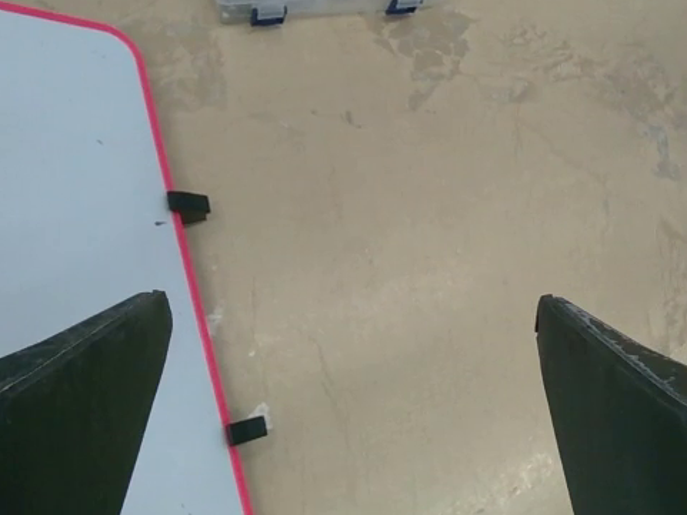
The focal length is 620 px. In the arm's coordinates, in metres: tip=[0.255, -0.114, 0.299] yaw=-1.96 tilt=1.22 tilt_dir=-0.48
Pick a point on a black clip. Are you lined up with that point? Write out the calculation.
Black clip: pixel (189, 204)
Where the gripper would land, going straight down: (255, 393)
Offset right in the picture ~ -0.055 m
Offset up in the picture ~ 0.116 m
Picture right, in the arm's axes = (cos(yaw), sin(yaw)) = (cos(-1.96), sin(-1.96)) = (-0.379, -0.925)
Picture up, in the arm's axes = (-sin(yaw), cos(yaw)) = (0.925, -0.379)
Move = offset right * picture right + offset up * picture up = -0.055 * (-0.379, -0.925) + 0.116 * (0.925, -0.379) = (0.128, 0.007) m
Target = tip + move = (0.255, -0.114) + (0.128, 0.007) = (0.383, -0.107) m
Distance to move = sqrt(0.128**2 + 0.007**2) = 0.128 m
Lined up (within 0.02 m)? 0.128 >= 0.02, so no
